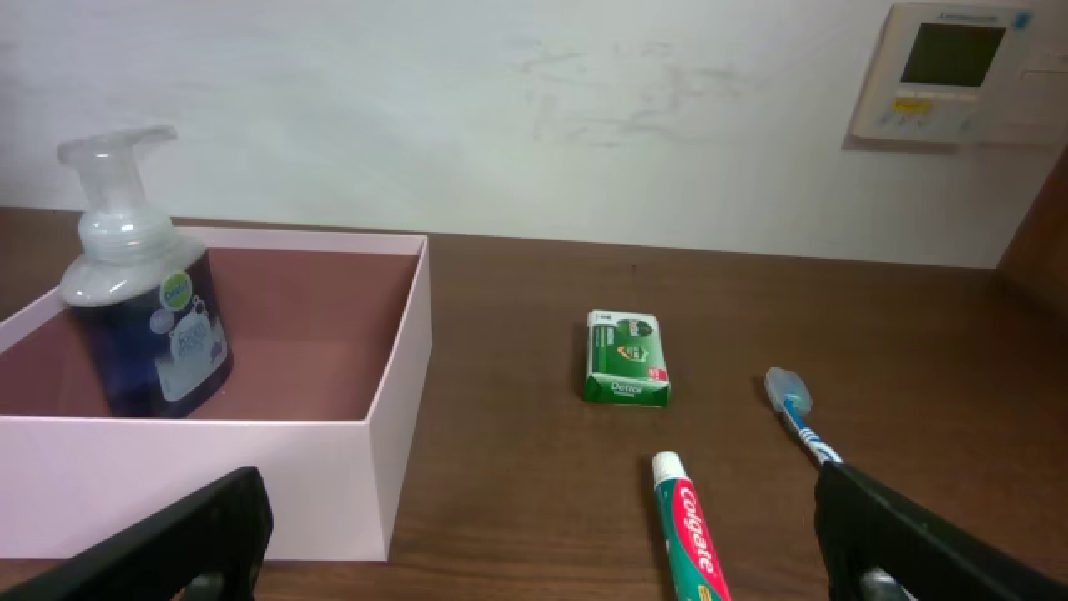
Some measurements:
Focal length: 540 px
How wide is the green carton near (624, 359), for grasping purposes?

0.053 meters

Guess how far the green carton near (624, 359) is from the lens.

0.380 meters

